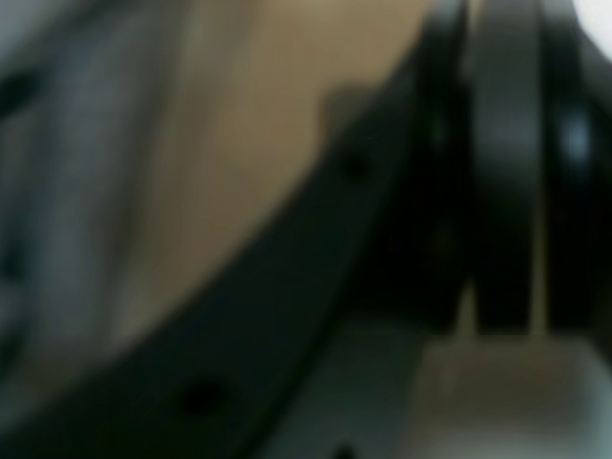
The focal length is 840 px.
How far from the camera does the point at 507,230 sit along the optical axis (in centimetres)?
8.7

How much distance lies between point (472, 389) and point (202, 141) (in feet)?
0.200

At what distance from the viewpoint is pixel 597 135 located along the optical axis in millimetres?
85

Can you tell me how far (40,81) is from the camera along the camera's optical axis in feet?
0.474

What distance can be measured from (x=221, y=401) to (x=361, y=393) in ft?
0.061

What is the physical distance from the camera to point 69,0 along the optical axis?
0.140 m

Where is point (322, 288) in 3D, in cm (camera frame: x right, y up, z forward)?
(0.2, -0.5, 7.1)

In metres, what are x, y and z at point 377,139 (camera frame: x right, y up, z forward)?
(0.007, 0.009, 0.086)

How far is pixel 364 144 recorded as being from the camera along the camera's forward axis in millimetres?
87

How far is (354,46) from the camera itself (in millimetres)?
133

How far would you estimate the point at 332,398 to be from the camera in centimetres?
7.1

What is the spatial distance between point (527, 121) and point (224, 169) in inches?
2.81

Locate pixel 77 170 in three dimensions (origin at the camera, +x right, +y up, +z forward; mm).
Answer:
(-35, 10, 149)

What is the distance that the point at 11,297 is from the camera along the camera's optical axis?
157 millimetres

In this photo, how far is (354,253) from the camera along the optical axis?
0.242 feet

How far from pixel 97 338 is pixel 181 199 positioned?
0.028m
